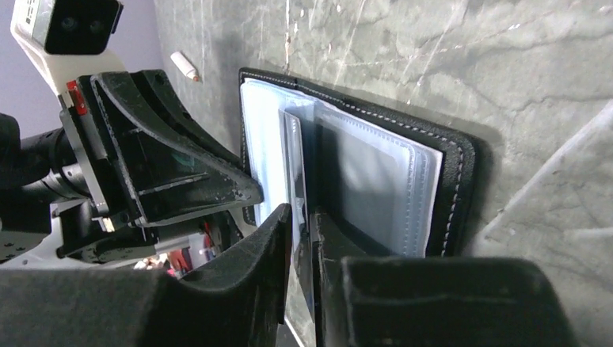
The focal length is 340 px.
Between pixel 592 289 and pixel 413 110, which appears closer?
pixel 592 289

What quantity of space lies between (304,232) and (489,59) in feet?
0.341

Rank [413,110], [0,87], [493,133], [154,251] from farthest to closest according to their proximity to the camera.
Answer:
[0,87]
[154,251]
[413,110]
[493,133]

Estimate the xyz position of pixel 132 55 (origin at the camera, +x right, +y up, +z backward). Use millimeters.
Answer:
(-296, 200, -588)

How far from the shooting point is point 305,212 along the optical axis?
0.154 meters

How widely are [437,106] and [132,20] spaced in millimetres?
613

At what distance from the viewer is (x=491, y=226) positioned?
8.7 cm

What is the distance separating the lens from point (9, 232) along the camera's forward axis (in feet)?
0.882

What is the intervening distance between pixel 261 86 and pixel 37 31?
0.140 m

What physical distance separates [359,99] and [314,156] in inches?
1.43

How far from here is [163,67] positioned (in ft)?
1.997

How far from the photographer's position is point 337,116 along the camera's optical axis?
0.129 m

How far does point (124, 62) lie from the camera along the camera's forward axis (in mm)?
587

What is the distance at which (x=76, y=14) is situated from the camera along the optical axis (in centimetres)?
20.6

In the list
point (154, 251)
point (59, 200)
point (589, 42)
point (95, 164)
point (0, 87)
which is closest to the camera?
point (589, 42)

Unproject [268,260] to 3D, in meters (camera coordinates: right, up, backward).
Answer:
(-0.010, -0.022, -0.088)

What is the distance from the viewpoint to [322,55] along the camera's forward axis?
14.1 centimetres

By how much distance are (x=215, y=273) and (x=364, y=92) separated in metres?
0.080

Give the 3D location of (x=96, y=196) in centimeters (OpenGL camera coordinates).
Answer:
(-13.4, -1.5, -22.1)

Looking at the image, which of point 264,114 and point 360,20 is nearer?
point 360,20

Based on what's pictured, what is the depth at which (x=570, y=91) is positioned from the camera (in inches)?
2.55

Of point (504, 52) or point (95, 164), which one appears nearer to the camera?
point (504, 52)

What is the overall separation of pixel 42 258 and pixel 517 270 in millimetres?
442
